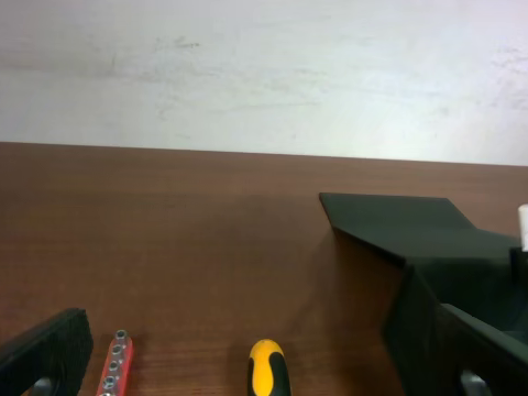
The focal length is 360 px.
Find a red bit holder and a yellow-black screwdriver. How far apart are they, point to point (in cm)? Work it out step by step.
Red bit holder: at (120, 356), depth: about 25.3 cm
Yellow-black screwdriver: at (268, 378), depth: about 23.4 cm
Offset in the image plane: about 10.6 cm
Depth offset = 25.3 - 23.4 = 1.9 cm
Distance = sqrt(offset in the image plane^2 + depth offset^2) = sqrt(10.6^2 + 1.9^2) = 10.8 cm
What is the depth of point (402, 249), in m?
0.315
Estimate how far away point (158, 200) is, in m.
0.470
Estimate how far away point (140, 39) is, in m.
0.526
